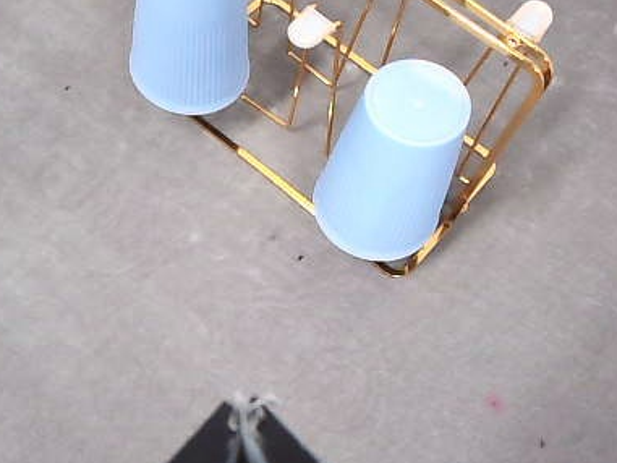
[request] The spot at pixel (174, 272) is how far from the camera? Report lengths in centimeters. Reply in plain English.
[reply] Seen from the camera, the spot at pixel (174, 272) lies at a depth of 48.7 cm.
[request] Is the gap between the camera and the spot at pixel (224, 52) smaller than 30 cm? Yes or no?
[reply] no
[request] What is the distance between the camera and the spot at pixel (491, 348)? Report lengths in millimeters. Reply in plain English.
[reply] The spot at pixel (491, 348) has a depth from the camera of 497 mm.
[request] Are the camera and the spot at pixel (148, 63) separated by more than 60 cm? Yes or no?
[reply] no
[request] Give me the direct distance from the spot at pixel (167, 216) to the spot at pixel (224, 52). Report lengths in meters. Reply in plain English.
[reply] A string stretched from the spot at pixel (167, 216) to the spot at pixel (224, 52) would measure 0.122 m.
